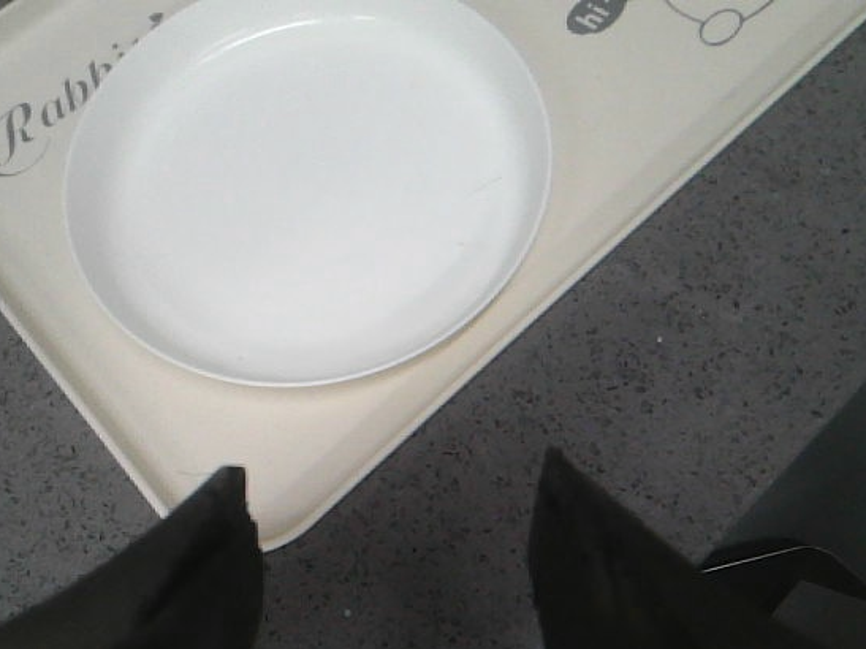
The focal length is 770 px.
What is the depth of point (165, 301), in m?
0.296
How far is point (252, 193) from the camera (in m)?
0.313
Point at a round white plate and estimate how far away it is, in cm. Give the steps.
Pixel: (307, 181)
Edge pixels: (65, 192), (546, 192)
Size in pixels = 546 - 65 = 481 px
True size ≈ 18.3 cm
Distance from the camera = focal length × true size / size in pixels = 770 × 18.3 / 481 = 29.3 cm
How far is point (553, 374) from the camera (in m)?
0.277
